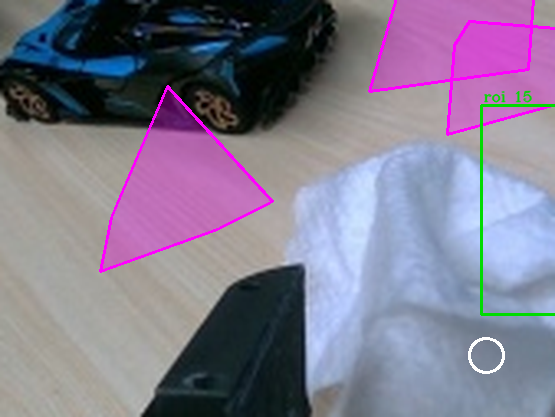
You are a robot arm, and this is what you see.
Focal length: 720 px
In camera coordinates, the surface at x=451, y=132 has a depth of 21 cm.
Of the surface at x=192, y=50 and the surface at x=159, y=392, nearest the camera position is the surface at x=159, y=392.
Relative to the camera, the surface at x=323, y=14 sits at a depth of 26 cm.
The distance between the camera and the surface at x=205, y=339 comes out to 8 cm.
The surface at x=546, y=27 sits 23 cm from the camera.
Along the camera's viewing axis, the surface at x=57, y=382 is 20 cm out.
